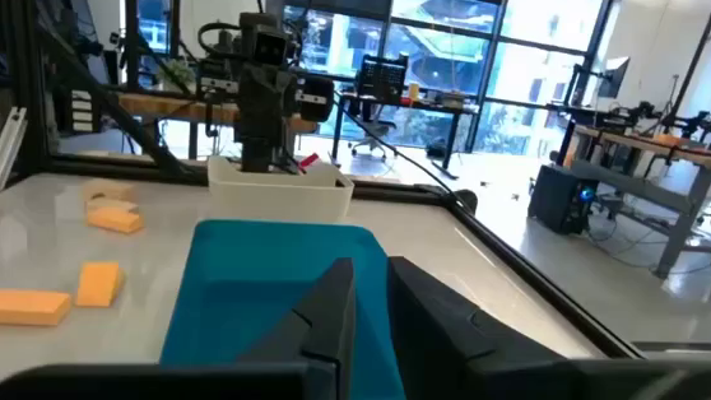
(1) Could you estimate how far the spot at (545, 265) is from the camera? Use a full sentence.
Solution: As far as I can tell, the spot at (545, 265) is 281 centimeters from the camera.
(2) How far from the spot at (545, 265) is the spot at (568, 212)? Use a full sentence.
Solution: The actual distance between the spot at (568, 212) and the spot at (545, 265) is close to 77 centimeters.
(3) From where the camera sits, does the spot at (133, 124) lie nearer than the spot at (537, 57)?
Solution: Yes.
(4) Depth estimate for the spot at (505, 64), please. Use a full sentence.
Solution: As far as I can tell, the spot at (505, 64) is 469 centimeters from the camera.
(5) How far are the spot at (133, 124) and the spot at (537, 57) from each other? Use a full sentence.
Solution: The estimated distance from the spot at (537, 57) to the spot at (133, 124) is 492 centimeters.
